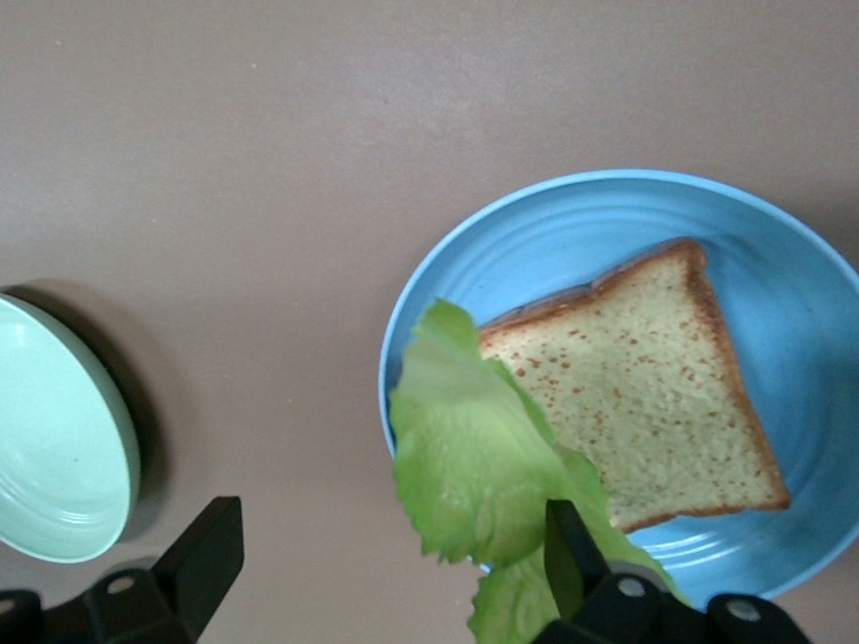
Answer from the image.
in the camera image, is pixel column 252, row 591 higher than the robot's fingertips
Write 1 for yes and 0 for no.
0.
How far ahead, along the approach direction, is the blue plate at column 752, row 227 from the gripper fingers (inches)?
1.1 in in the pointing direction.
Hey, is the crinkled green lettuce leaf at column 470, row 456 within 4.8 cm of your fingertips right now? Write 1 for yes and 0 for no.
1
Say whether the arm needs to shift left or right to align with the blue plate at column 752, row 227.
Pretty sure it's right.
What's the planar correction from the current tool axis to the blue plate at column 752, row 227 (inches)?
It's 4.9 in right and 3.6 in up in the gripper's frame.
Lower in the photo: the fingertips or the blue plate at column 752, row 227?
The fingertips are lower in the photo.
